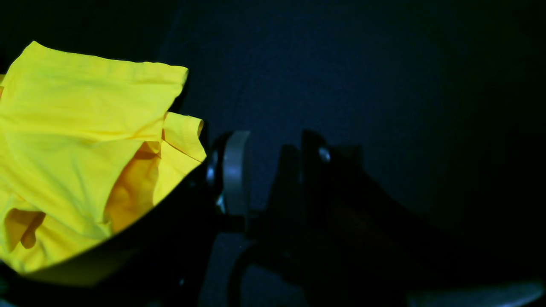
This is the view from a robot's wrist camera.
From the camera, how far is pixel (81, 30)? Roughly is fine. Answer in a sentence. It's 0.23 m away.
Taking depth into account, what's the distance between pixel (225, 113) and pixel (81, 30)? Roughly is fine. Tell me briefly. Around 0.18 m, point to point.
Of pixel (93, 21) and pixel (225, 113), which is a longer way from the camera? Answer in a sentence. Pixel (93, 21) is further.
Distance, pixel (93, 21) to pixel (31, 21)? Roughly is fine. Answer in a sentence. I'd say 0.07 m.
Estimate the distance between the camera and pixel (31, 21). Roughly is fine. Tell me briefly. 0.23 m from the camera.
